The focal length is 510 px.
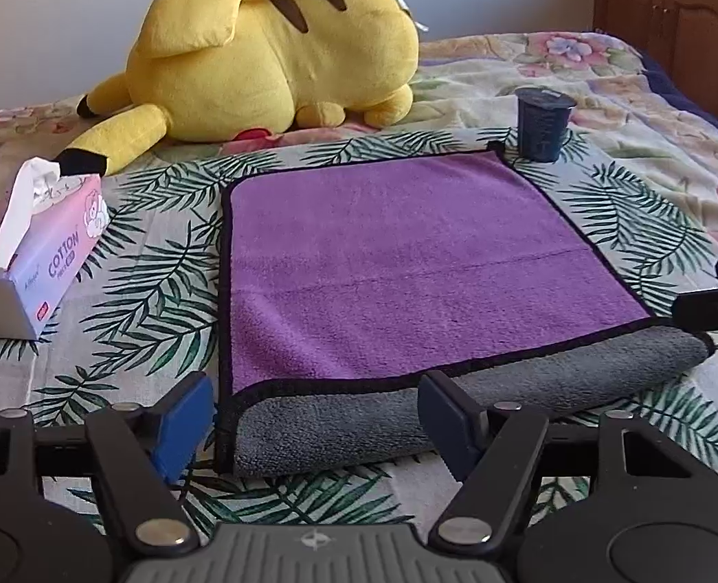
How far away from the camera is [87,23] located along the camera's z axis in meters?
1.270

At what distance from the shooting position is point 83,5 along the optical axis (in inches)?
48.45

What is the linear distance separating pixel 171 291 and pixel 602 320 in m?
0.293

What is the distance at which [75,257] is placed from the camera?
0.347 metres

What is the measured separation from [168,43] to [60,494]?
0.473 meters

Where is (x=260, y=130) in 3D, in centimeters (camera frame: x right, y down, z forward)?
(-11.8, -19.3, 58.7)

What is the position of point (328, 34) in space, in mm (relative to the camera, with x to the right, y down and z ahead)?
(-34, -313, 569)

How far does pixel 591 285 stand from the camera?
0.336 meters

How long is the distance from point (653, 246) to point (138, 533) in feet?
1.414

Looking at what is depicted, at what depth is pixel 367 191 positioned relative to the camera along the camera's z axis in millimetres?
440

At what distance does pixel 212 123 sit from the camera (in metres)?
0.557

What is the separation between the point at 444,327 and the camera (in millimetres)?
307

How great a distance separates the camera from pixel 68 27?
1.259 meters

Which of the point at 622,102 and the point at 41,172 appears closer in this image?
the point at 41,172

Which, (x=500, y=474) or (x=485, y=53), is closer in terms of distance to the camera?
(x=500, y=474)

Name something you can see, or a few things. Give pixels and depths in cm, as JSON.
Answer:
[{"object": "pink tissue box", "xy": [18, 262], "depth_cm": 27.7}, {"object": "dark blue cup", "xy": [543, 125], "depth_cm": 47.6}, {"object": "yellow plush toy", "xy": [272, 56], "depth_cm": 56.1}, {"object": "purple towel", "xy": [402, 255], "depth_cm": 36.5}]

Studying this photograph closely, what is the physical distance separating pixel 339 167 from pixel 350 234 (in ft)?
0.405

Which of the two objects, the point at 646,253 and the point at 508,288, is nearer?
the point at 508,288
